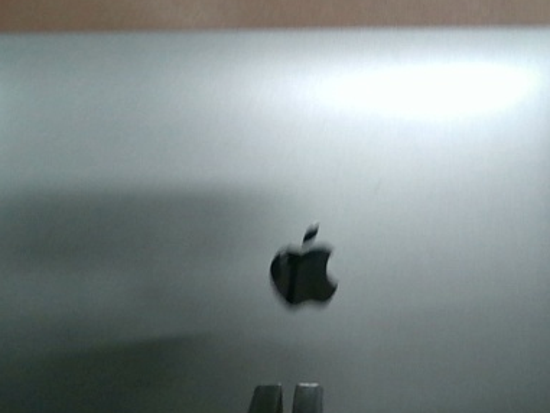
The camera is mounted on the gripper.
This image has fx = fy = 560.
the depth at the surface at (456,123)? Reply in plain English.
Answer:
The camera is separated from the surface at (456,123) by 25.3 cm.
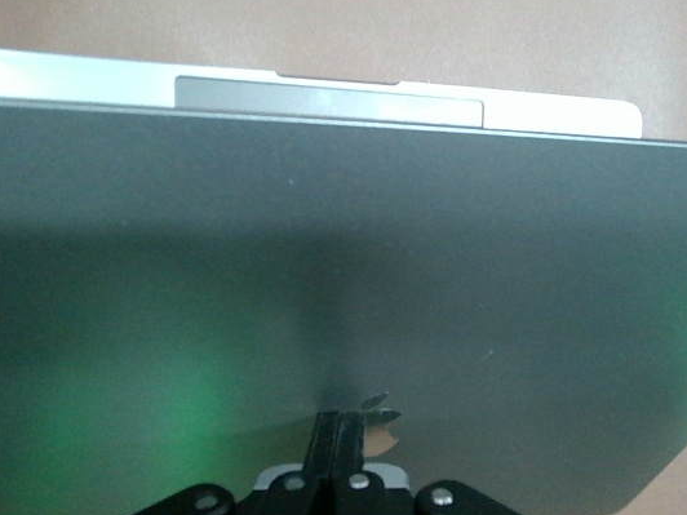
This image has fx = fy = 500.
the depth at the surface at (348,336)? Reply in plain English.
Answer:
The camera is separated from the surface at (348,336) by 13.3 cm.
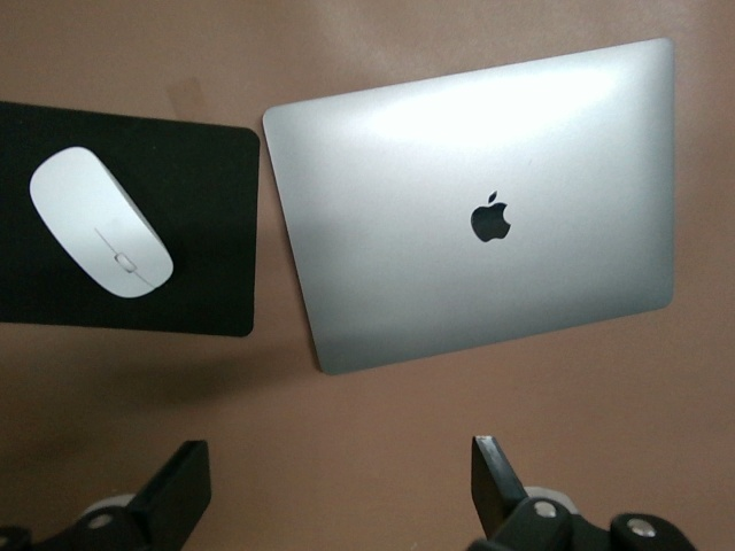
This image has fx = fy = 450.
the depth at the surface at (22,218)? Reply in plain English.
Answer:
The camera is separated from the surface at (22,218) by 32.0 cm.
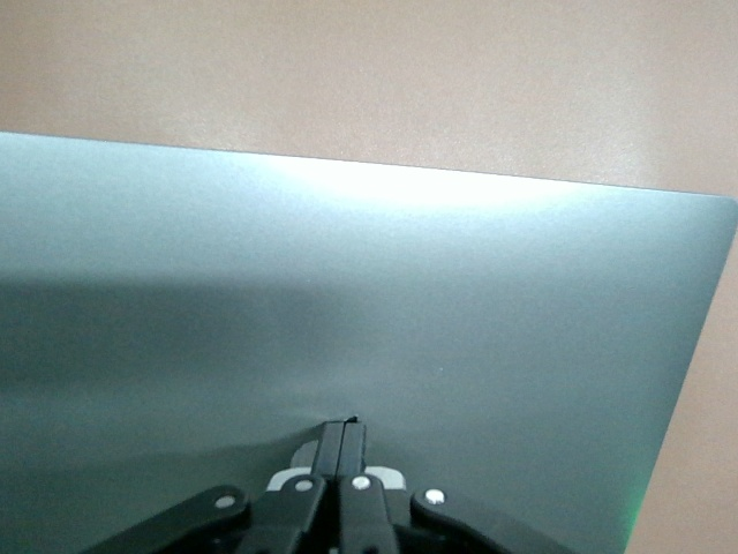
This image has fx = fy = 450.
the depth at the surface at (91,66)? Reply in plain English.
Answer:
The camera is separated from the surface at (91,66) by 17.3 cm.
